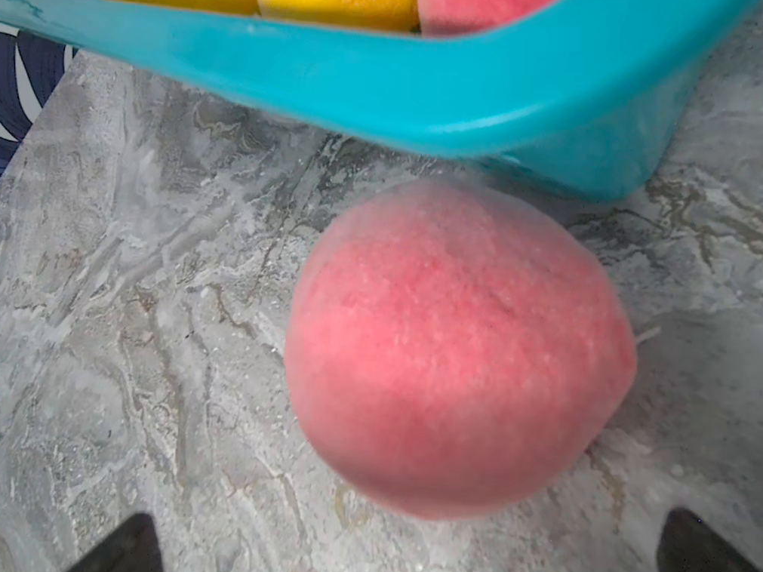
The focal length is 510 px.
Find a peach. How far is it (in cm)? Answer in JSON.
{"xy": [464, 355], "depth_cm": 9.0}
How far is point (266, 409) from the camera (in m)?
0.20
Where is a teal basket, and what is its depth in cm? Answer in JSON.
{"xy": [555, 97], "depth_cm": 5.1}
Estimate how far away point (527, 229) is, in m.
0.10
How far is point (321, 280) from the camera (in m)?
0.11
